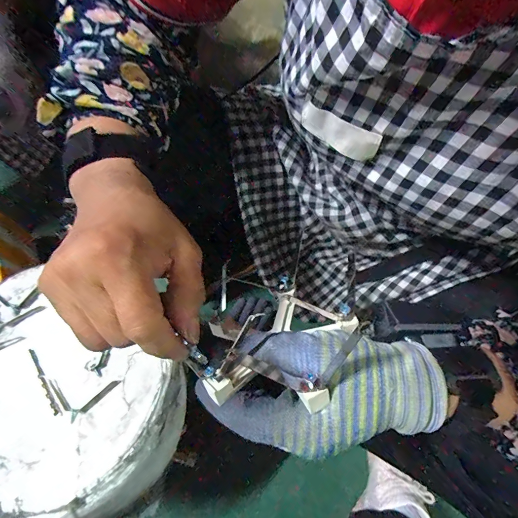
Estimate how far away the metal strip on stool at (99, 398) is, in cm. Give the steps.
Edge pixels: (80, 412), (118, 380)
Actual size across the line of sight ~ 5.3 cm
Size in pixels = sqrt((118 - 80)**2 + (412 - 380)**2) = 50 px
Focal length ~ 320 px
Distance from the camera = focal length * actual size / size in pixels = 320 * 5.3 / 50 = 33.9 cm
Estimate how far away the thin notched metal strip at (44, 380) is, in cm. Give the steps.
Edge pixels: (30, 349), (58, 414)
Actual size across the line of sight ~ 7.7 cm
Size in pixels = sqrt((58 - 30)**2 + (414 - 349)**2) = 71 px
Distance from the camera = focal length * actual size / size in pixels = 320 * 7.7 / 71 = 34.7 cm
